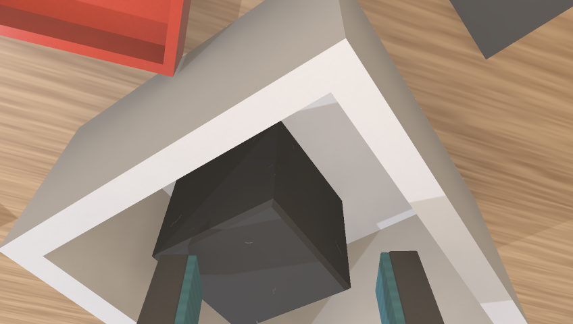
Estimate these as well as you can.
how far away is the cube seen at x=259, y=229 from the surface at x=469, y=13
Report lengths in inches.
3.0
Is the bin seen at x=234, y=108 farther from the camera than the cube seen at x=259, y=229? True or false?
false
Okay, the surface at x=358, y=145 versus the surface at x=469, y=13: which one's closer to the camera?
surface at x=469, y=13
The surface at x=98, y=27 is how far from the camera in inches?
5.0
